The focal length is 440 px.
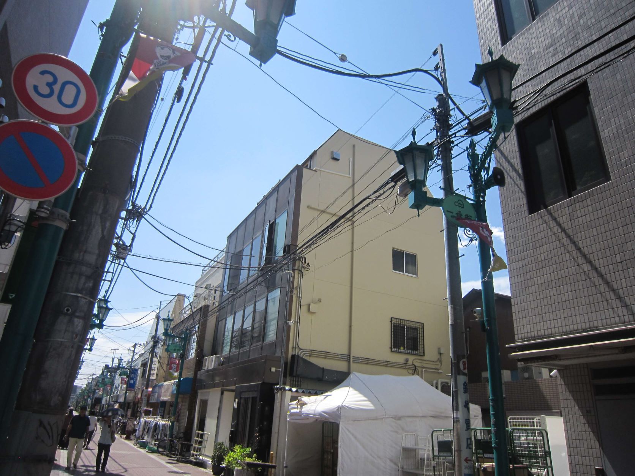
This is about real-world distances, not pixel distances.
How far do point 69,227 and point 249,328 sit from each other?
54.2 feet

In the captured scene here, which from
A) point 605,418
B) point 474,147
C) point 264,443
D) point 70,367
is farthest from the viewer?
point 264,443

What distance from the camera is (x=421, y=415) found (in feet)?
41.2

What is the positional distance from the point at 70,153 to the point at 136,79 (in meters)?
1.74

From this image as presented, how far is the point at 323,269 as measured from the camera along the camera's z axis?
17234 millimetres

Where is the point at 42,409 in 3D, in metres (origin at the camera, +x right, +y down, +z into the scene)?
(-2.01, 1.25, 3.21)

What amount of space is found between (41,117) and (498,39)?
8.23m

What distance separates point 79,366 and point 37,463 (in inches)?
34.2

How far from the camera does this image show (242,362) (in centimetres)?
1756

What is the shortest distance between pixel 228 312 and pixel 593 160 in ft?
65.0

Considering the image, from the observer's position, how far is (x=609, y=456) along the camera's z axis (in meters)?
5.59

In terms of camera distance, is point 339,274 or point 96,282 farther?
point 339,274

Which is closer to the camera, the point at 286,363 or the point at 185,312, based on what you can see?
the point at 286,363

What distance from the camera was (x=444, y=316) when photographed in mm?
19406

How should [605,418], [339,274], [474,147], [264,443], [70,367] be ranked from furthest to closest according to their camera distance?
[339,274]
[264,443]
[474,147]
[605,418]
[70,367]

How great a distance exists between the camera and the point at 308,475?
14.4 metres

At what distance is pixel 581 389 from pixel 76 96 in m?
7.07

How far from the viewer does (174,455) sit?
68.8 feet

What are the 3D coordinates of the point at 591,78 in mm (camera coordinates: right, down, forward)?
(4129, -2401, 6617)

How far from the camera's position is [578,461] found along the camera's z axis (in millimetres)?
5902

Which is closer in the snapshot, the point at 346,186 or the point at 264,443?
the point at 264,443

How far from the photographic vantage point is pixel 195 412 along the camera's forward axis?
77.8 feet

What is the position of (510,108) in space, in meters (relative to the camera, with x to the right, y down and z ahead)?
(2.70, -1.81, 6.14)
